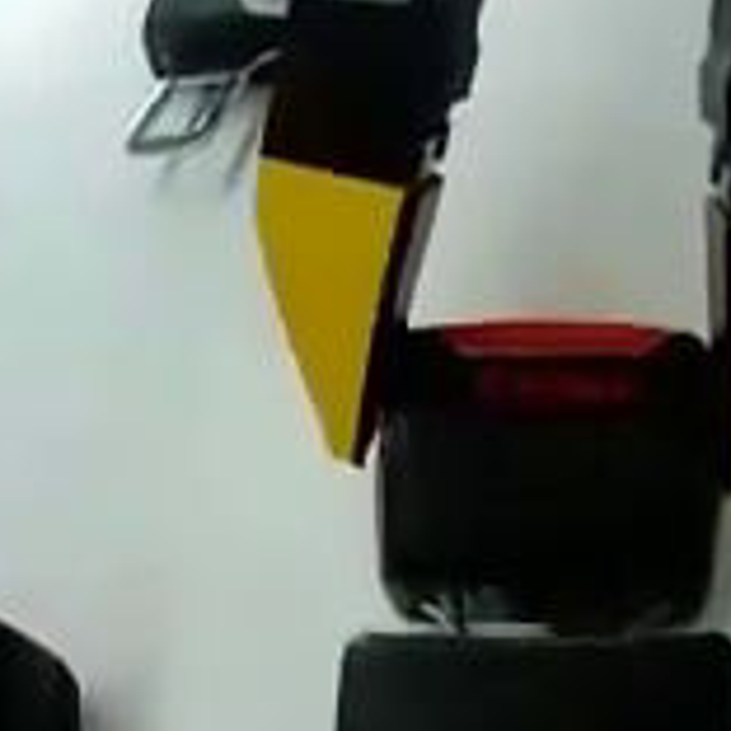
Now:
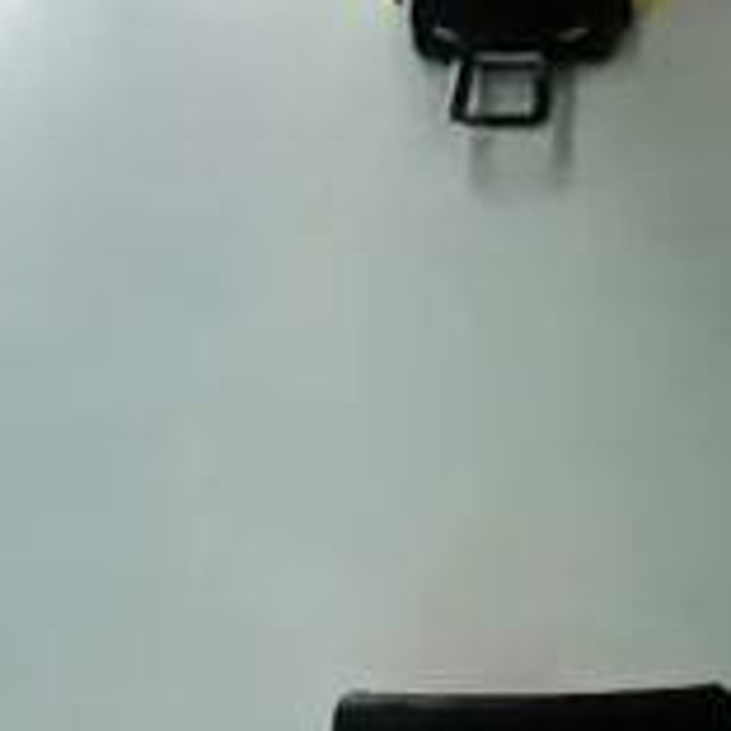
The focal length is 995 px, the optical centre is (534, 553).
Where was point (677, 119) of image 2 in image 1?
hidden
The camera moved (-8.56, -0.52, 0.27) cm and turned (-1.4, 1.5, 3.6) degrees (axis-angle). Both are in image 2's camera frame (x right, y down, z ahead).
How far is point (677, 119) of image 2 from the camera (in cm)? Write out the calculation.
Same point in image 1: hidden, so can't triangulate
Depth by eye: about 20.5 cm
